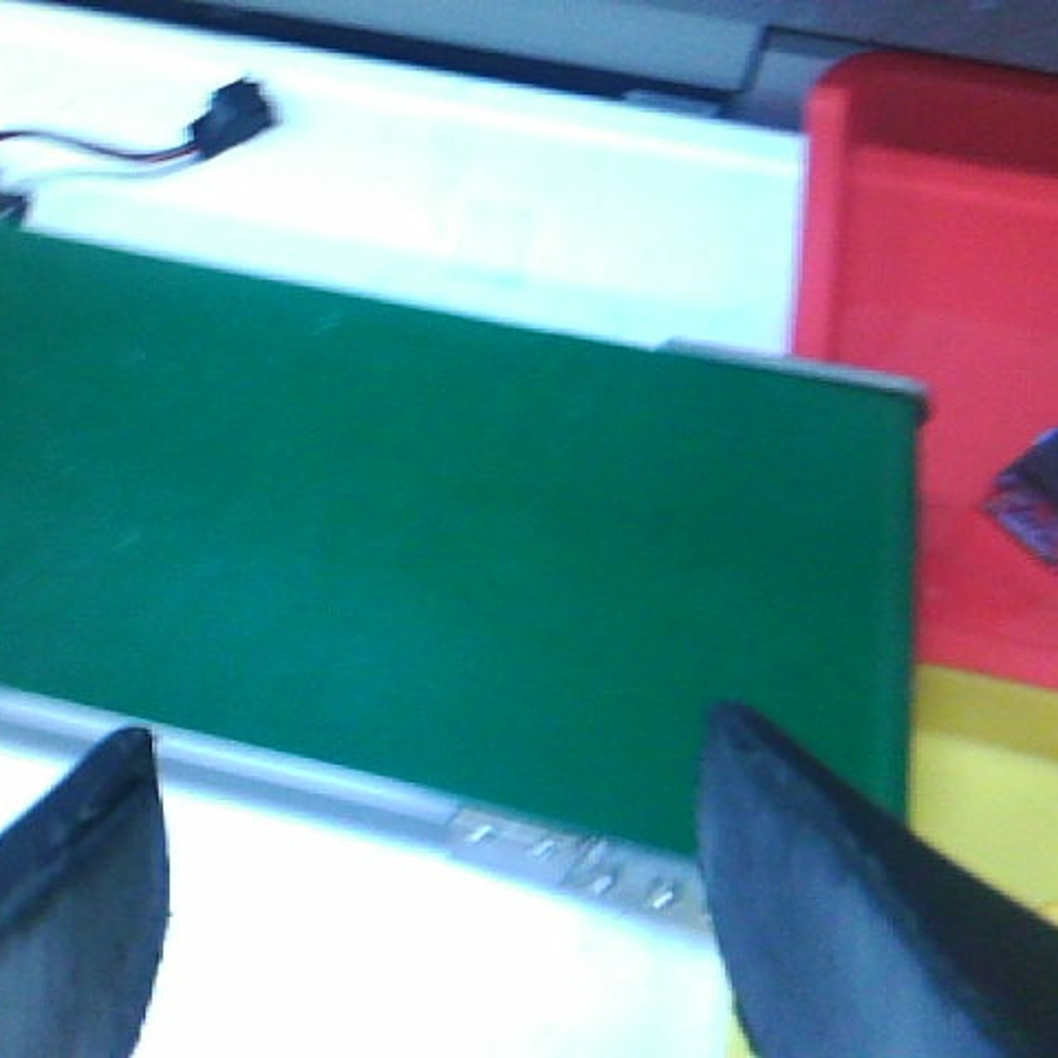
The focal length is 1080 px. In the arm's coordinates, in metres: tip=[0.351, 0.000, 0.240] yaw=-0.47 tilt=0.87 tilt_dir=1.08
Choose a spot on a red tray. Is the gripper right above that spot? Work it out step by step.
Red tray: pixel (968, 199)
Spot straight below the gripper: (434, 997)
Error right in the image ≈ 0.220 m
Error up in the image ≈ 0.290 m
Image right, in the arm's axes = (cos(yaw), sin(yaw)) = (cos(-0.47), sin(-0.47)) = (0.892, -0.453)
Image up, in the arm's axes = (-sin(yaw), cos(yaw)) = (0.453, 0.892)
Move = error right × image right + error up × image up = 0.220 × (0.892, -0.453) + 0.290 × (0.453, 0.892) = (0.328, 0.159) m
New position = tip + move = (0.351, 0.000) + (0.328, 0.159) = (0.679, 0.159) m
Distance to move = √(0.328² + 0.159²) = 0.365 m
Lined up (within 0.02 m)? 0.365 ≥ 0.02, so no
